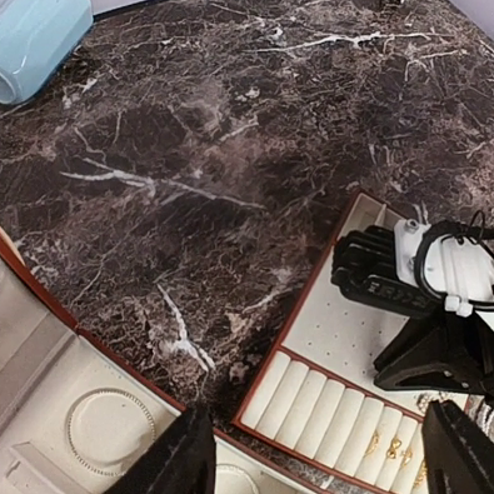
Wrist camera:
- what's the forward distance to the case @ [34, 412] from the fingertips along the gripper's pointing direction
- Close to 0.059 m.
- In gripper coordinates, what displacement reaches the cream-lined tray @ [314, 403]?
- The gripper should go 0.001 m to the left, 0.139 m down and 0.119 m forward.
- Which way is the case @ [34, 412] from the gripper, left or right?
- For the case @ [34, 412], it's left.
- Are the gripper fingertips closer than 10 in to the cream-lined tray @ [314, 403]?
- Yes
